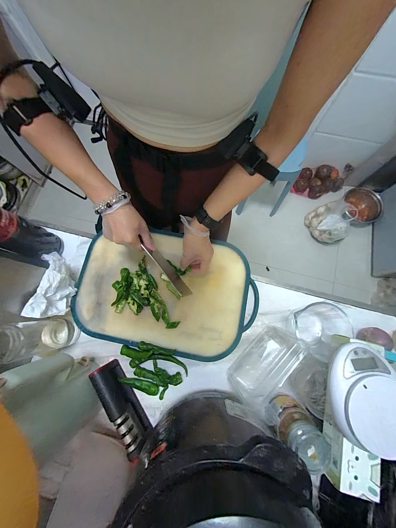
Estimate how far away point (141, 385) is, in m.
0.43
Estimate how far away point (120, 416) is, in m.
0.40
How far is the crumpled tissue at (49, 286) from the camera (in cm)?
45.3
